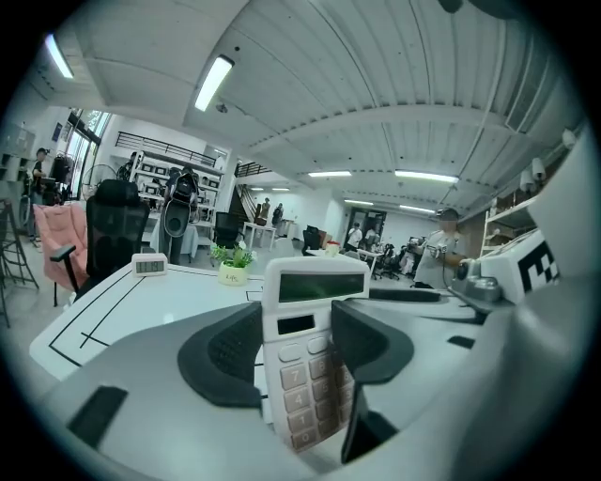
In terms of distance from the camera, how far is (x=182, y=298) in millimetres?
356

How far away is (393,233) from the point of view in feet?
15.058

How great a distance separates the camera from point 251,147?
3.333 m

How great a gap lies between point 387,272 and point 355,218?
7.327ft

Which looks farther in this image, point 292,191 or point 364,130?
point 292,191

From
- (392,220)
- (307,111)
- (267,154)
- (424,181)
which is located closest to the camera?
(307,111)

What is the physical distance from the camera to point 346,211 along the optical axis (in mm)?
5083

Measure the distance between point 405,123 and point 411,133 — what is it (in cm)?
26.8

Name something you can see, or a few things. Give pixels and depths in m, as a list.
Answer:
- calculator (301, 363): 0.075 m

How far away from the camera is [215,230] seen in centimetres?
227.0

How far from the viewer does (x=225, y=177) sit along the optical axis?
3181mm

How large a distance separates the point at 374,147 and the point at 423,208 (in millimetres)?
3181

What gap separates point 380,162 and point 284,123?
2292 millimetres

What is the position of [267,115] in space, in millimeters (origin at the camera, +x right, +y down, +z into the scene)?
(-572, -2181, 2024)

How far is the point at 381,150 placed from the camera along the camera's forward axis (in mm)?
2358

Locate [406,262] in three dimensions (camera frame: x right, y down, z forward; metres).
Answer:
(3.763, 0.885, 4.273)

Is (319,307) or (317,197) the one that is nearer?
(319,307)

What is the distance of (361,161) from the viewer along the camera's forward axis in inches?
119.26
